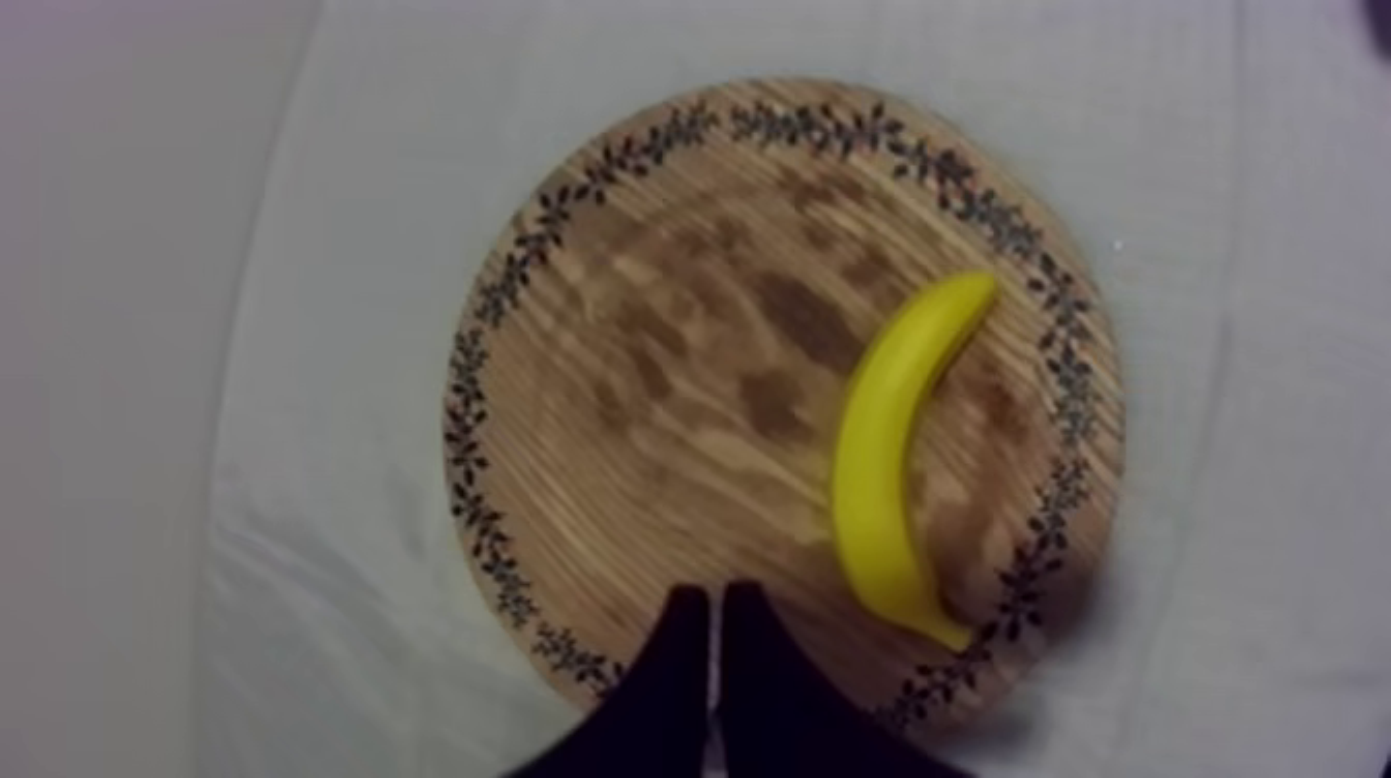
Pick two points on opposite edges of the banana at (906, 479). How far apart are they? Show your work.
True size ≈ 13.2 cm
Endpoints: (896, 623), (920, 293)
Apparent size = √((920 − 896)² + (623 − 293)²) = 331 px
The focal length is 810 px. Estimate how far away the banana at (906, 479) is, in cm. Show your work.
Depth = focal length × true size ÷ apparent size = 810 × 13.2 ÷ 331 = 32.3 cm
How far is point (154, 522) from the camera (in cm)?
44.9
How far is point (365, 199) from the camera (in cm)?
43.8
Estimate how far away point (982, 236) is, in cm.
31.6
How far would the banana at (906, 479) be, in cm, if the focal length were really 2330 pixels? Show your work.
Depth = focal length × true size ÷ apparent size = 2330 × 13.2 ÷ 331 = 92.9 cm
